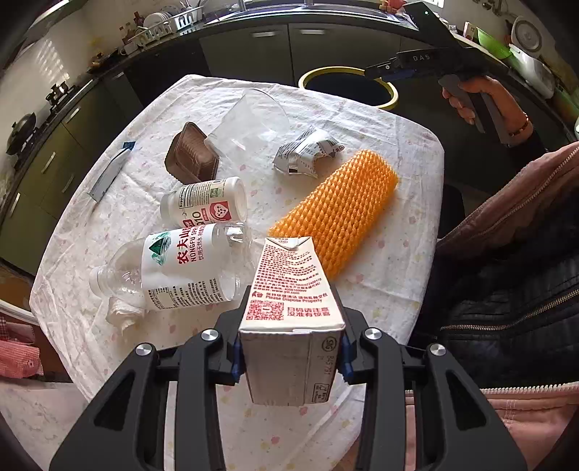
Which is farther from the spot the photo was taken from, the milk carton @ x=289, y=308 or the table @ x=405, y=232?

table

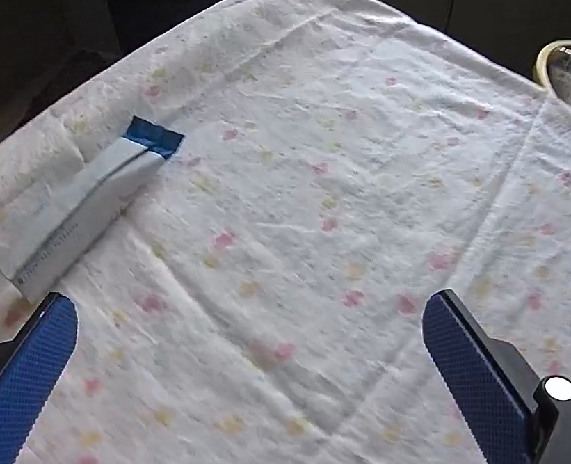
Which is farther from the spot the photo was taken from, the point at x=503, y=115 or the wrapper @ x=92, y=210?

point at x=503, y=115

